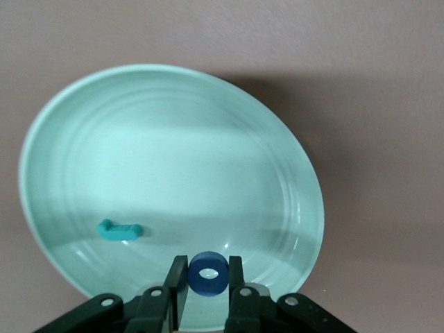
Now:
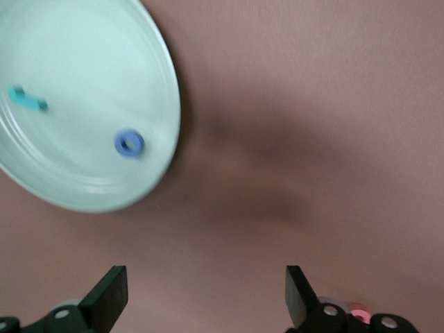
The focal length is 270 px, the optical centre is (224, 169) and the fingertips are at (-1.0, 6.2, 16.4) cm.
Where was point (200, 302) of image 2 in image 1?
out of view
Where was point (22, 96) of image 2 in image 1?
[113, 230]
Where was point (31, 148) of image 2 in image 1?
[139, 279]
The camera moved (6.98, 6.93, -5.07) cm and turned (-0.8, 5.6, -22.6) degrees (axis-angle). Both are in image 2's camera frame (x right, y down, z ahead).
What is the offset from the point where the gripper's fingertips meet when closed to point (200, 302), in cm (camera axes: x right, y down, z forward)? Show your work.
In image 1: out of view, so can't triangulate
Depth ~ 29.9 cm
Right of the camera = (x - centre x) * depth / focal length = (200 - 224) * 29.9 / 270 = -2.7 cm
Down from the camera = (y - centre y) * depth / focal length = (302 - 169) * 29.9 / 270 = 14.7 cm
From the fingertips = (right, down, depth) - fingertips = (-2.7, 14.7, 29.9) - (-1.0, 6.2, 16.4) = (-1.7, 8.5, 13.5) cm
Between the fingers? no
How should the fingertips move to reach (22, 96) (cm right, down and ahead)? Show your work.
In image 1: (113, 230)
Lens distortion: small
Without the rotation = (113, 230) rotated by (0.8, -5.6, 22.6) degrees = (66, 174)
Parallax in y = 174 - 96 = 78 px
Pixels from centre = 174 - 169 = 5 px
Depth = (focal length * move down - pixels from centre * move ahead) / parallax = (270 * 6.93 - 5 * (-5.07)) / 78 = (1871.1 - (-25.35)) / 78 = 1896.45 / 78 = 24.3 cm
Right of the camera ~ -18.4 cm
Down from the camera ~ -6.7 cm
From the fingertips = (right, down, depth) - fingertips = (-18.4, -6.7, 24.3) - (-1.0, 6.2, 16.4) = (-17.4, -12.9, 7.9) cm
Between the fingers? no
